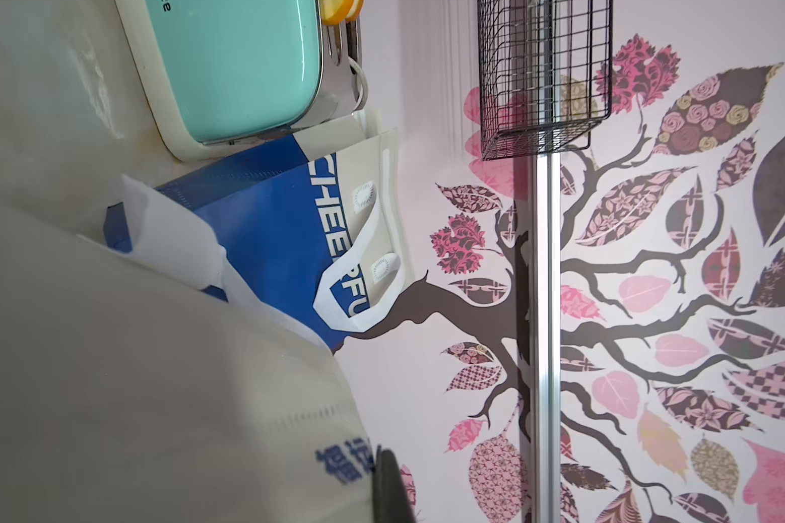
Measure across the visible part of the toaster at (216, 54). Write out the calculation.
True size ≈ 18.2 cm
Edges: (141, 79), (320, 21)
Size in pixels = sqrt((320 - 141)^2 + (79 - 21)^2) = 188 px
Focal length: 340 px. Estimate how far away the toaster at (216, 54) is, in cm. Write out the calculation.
Depth = focal length * true size / size in pixels = 340 * 18.2 / 188 = 32.9 cm
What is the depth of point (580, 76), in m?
0.42
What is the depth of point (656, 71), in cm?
41.0
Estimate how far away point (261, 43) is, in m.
0.30
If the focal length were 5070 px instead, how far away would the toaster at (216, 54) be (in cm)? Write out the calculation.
Depth = focal length * true size / size in pixels = 5070 * 18.2 / 188 = 490.8 cm
